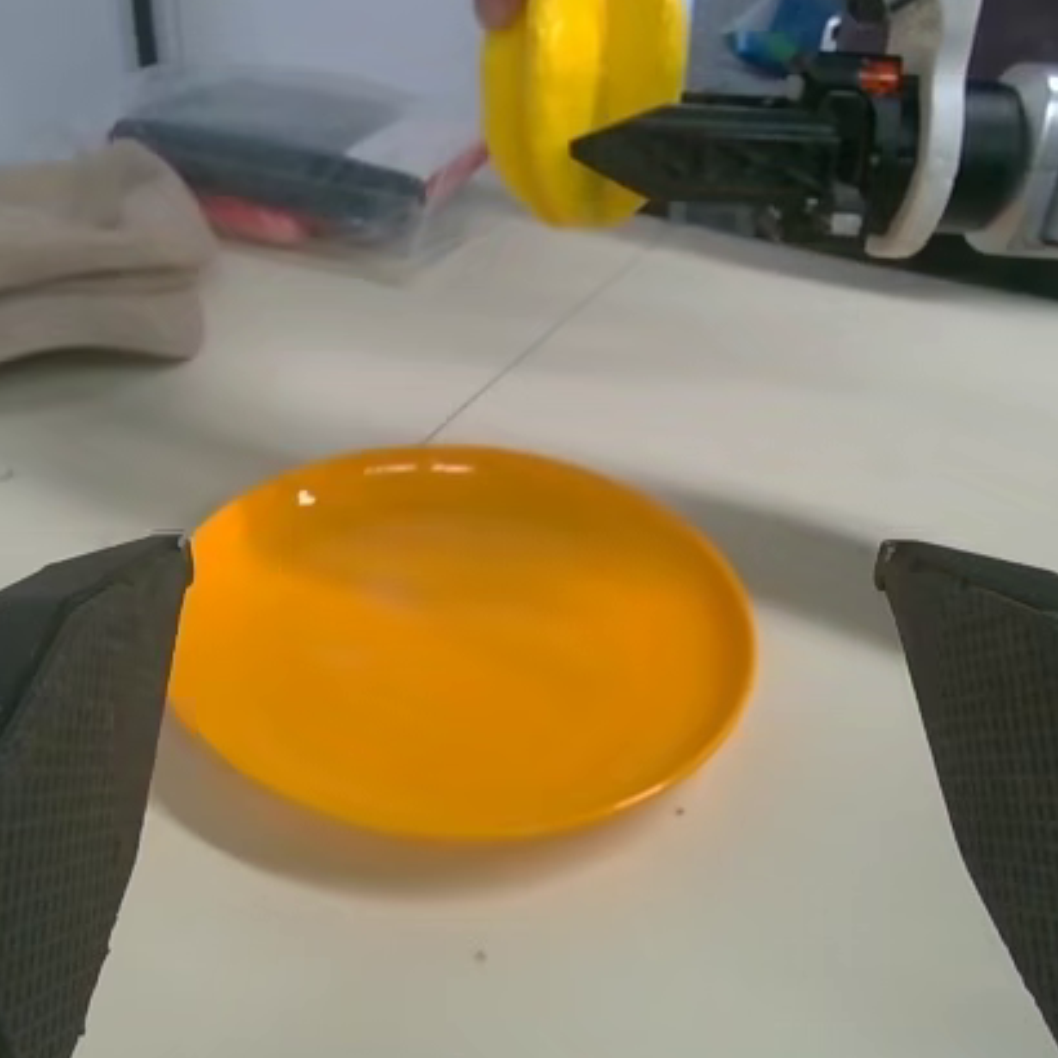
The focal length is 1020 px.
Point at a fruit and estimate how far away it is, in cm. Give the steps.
Position in the image: (584, 32)
Opposite edges: (481, 60), (681, 75)
Span in the image = sqrt((681 - 481)**2 + (75 - 60)**2) = 201 px
Physical span ~ 6.2 cm
Depth = focal length * physical span / span in the image = 1020 * 6.2 / 201 = 31.5 cm
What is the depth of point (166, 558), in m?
0.093
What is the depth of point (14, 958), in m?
0.064
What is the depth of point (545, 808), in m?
0.282
